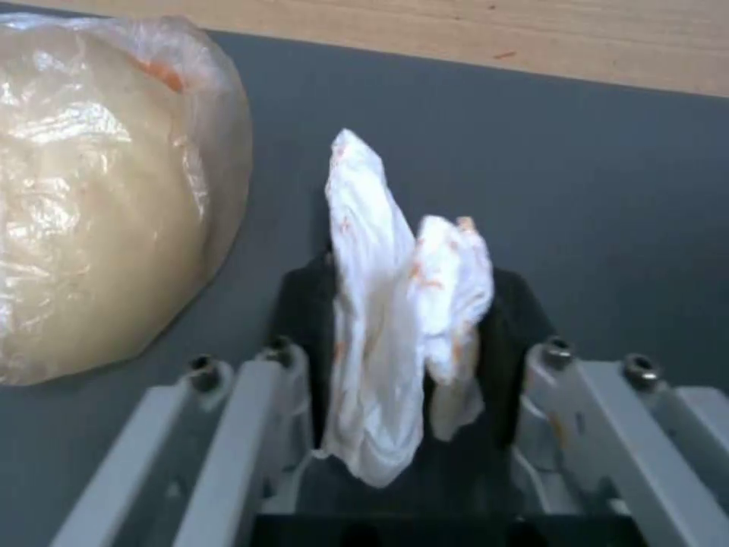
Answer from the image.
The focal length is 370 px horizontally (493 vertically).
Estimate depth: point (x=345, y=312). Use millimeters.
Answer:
105 millimeters.
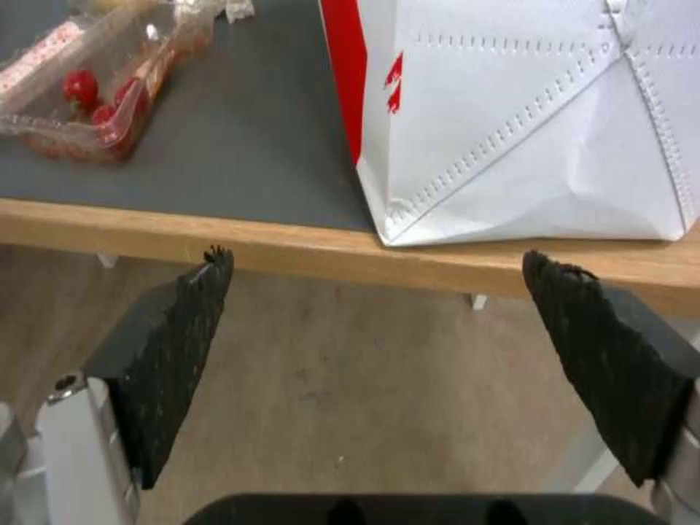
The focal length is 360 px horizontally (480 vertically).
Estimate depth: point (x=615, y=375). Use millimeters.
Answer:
85 millimeters.
